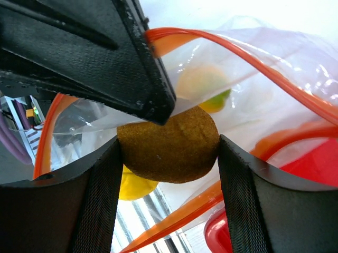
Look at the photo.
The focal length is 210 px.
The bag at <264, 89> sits 13 inches from the camera.
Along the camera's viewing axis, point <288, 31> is 13 inches out.
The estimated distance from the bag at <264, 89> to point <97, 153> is 11 inches.
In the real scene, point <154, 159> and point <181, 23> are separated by 12 inches, point to point.
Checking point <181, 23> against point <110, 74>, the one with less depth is point <110, 74>.
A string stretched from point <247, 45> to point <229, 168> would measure 11 inches.
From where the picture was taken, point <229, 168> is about 5 inches away.
